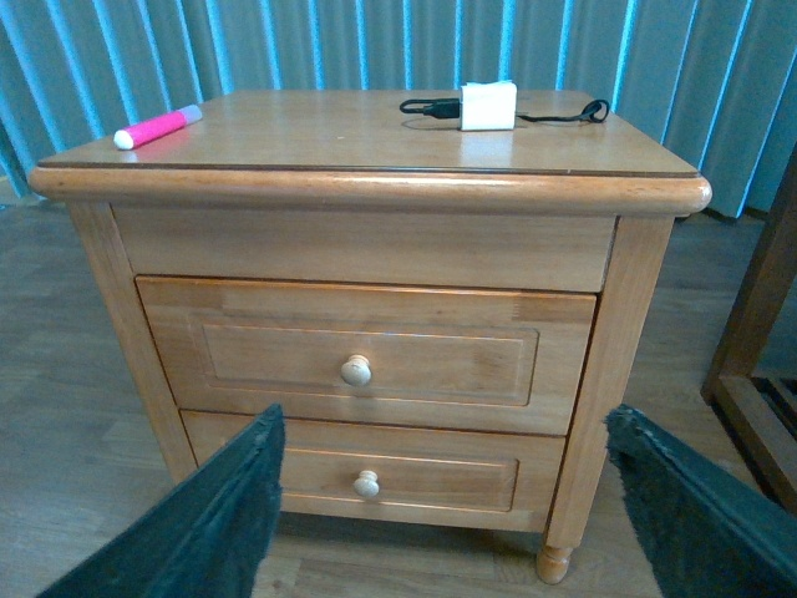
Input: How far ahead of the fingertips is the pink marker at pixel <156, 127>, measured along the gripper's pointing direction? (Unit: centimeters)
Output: 38.2 cm
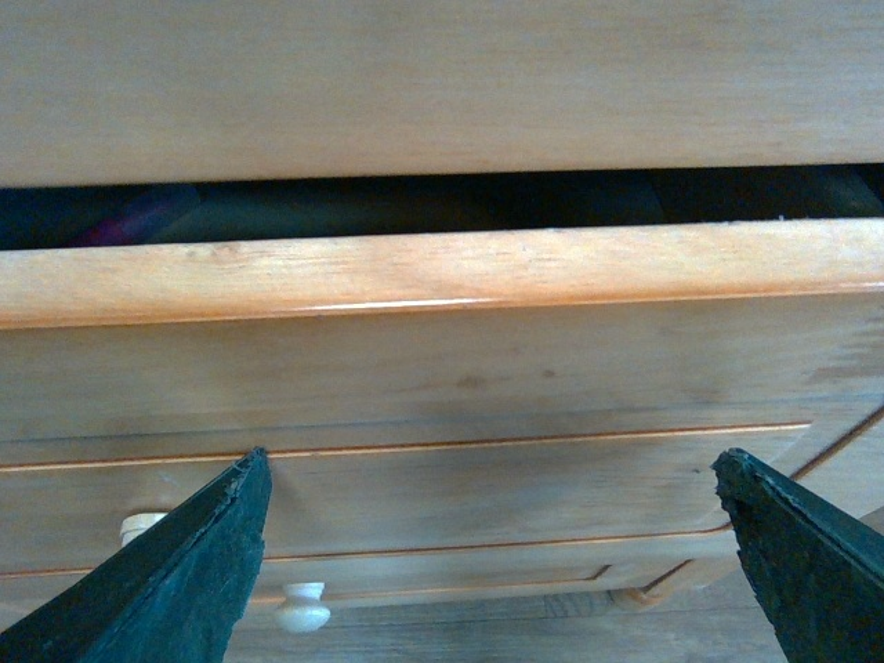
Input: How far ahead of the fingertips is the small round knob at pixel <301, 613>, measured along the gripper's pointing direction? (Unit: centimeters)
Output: 6.7 cm
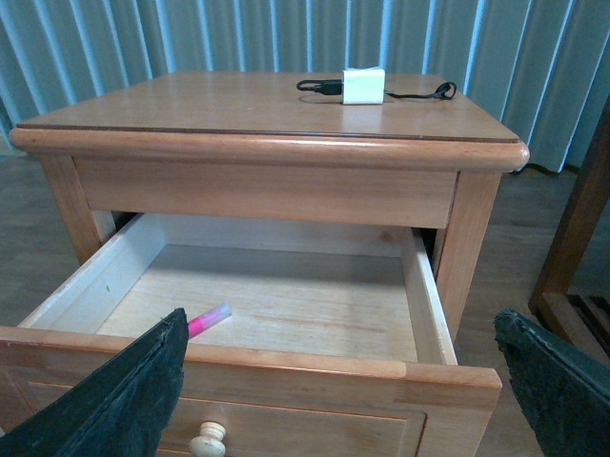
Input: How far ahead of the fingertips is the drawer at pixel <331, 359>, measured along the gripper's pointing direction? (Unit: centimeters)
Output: 9.3 cm
